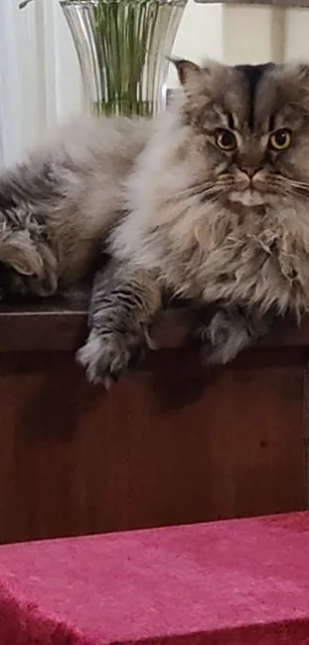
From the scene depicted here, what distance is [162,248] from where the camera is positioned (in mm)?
1428

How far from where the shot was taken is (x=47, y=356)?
1.41 m

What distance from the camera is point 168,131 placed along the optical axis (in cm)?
147

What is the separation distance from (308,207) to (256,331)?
0.15 m

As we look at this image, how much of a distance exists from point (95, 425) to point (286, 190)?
1.10 ft

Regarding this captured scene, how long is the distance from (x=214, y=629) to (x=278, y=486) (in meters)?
0.52

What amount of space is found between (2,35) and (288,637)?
6.24ft

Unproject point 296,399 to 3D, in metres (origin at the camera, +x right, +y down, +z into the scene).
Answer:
(0.16, 0.09, 1.47)

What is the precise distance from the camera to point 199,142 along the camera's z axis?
1.41 metres

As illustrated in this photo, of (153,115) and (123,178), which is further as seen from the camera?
(153,115)

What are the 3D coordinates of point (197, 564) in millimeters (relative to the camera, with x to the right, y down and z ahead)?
(37, 212, 1130)

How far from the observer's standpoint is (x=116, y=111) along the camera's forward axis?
182 cm

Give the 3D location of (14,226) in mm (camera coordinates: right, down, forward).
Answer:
(-164, -112, 1501)

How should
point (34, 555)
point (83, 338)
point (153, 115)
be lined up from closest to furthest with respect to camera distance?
point (34, 555), point (83, 338), point (153, 115)

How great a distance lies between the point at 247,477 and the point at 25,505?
0.25m

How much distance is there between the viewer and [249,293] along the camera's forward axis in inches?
54.7

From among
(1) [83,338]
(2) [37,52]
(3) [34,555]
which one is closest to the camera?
(3) [34,555]

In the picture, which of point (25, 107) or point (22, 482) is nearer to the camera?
point (22, 482)

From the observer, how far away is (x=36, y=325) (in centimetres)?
137

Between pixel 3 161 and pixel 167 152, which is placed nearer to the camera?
pixel 167 152

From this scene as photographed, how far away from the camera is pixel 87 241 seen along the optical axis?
1507mm

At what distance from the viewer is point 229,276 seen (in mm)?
1396

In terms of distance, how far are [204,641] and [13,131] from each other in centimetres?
187
